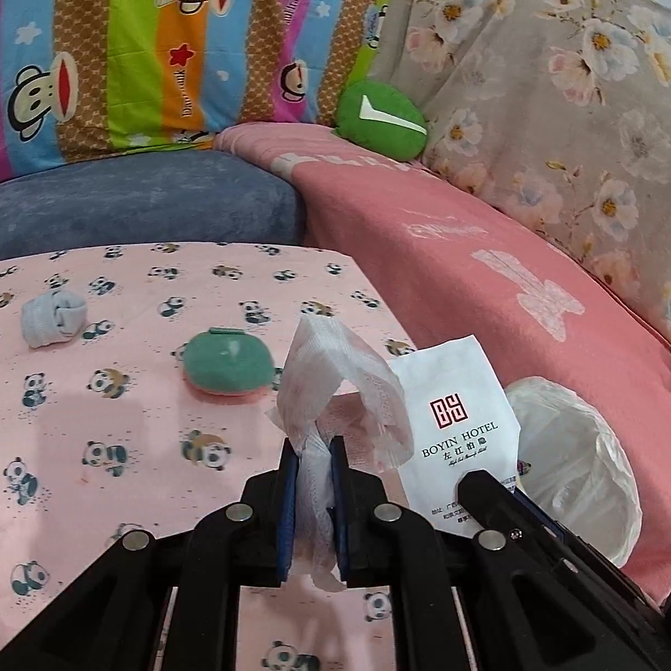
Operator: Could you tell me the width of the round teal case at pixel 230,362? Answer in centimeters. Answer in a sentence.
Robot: A grasp on the round teal case at pixel 230,362 requires a jaw opening of about 7.1 cm.
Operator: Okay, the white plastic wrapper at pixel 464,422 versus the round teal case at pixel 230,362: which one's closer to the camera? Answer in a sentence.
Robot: Looking at the white plastic wrapper at pixel 464,422 and the round teal case at pixel 230,362, the camera sits closer to the white plastic wrapper.
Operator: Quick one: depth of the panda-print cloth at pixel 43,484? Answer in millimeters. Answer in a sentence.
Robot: The panda-print cloth at pixel 43,484 appears at a camera distance of 169 mm.
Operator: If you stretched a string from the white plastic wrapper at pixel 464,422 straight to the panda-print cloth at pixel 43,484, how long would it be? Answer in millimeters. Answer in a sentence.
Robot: In the real scene, the white plastic wrapper at pixel 464,422 and the panda-print cloth at pixel 43,484 are separated by 267 mm, point to point.
